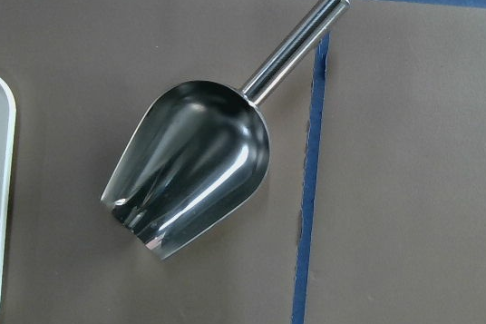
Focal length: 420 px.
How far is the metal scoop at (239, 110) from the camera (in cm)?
31.2
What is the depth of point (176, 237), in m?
0.322
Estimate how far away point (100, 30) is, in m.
0.341
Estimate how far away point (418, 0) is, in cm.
33.2
